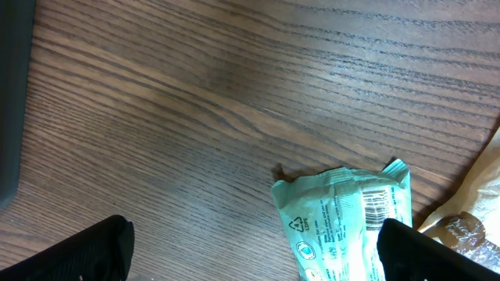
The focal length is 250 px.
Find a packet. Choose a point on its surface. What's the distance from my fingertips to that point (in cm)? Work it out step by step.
Where the fingertips would meet: at (248, 231), depth ≈ 9.5 cm
Packet: at (336, 205), depth ≈ 15.1 cm
Forward = object depth − fingertip depth = 15.1 − 9.5 = 5.6 cm
Right of the fingertips ≈ 5.2 cm
Down from the fingertips ≈ 0.5 cm
Total distance = √(forward² + right² + down²) = √(5.6² + 5.2² + 0.5²) = 7.7 cm
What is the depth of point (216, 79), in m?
0.16
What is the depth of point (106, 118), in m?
0.17
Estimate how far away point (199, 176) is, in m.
0.18
